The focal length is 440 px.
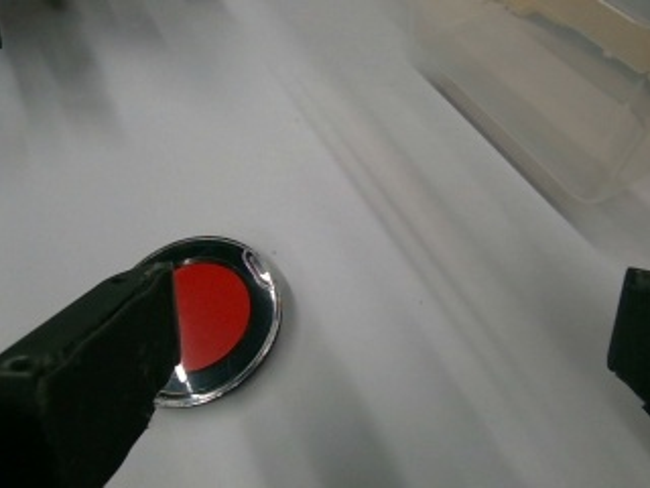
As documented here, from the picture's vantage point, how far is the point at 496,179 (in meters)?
0.181

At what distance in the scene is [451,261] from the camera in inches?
6.41

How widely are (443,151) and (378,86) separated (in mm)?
52

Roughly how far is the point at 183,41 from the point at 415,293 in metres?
0.199

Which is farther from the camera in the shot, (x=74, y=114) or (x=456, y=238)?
(x=74, y=114)

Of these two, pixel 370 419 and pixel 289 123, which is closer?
pixel 370 419

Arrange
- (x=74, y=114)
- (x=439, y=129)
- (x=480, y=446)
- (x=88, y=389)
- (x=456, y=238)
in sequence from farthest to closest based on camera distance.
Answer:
1. (x=74, y=114)
2. (x=439, y=129)
3. (x=456, y=238)
4. (x=480, y=446)
5. (x=88, y=389)

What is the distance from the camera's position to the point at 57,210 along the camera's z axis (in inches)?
7.69

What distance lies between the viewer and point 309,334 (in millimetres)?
153

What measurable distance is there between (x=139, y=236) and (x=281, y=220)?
0.058 m

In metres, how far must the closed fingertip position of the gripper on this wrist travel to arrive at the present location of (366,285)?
0.050

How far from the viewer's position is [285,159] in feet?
0.650

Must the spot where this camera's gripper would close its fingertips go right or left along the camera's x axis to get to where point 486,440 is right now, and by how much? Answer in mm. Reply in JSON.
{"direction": "right", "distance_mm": 34}

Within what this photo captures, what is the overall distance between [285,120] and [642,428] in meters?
0.182

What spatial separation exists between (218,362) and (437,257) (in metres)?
0.086

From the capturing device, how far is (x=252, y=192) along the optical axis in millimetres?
190

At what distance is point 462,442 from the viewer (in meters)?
0.131

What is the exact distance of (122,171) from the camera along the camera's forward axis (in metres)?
0.204

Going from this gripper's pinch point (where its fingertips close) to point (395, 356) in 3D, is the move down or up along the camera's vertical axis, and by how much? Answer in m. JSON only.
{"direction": "down", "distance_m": 0.031}

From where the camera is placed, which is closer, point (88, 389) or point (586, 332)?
point (88, 389)

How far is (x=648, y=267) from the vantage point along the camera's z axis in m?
0.154

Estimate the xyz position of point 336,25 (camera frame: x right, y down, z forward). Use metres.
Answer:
(0.007, -0.123, 0.248)

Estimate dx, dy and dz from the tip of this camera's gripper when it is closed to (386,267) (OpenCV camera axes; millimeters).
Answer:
(8, 2, 52)

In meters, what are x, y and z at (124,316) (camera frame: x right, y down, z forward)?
(-0.031, 0.011, 0.071)

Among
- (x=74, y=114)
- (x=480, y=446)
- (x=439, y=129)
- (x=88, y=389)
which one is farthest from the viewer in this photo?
(x=74, y=114)

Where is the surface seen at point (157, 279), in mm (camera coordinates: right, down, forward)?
(-30, 6, 81)

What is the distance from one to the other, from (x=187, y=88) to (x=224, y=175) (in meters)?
0.067
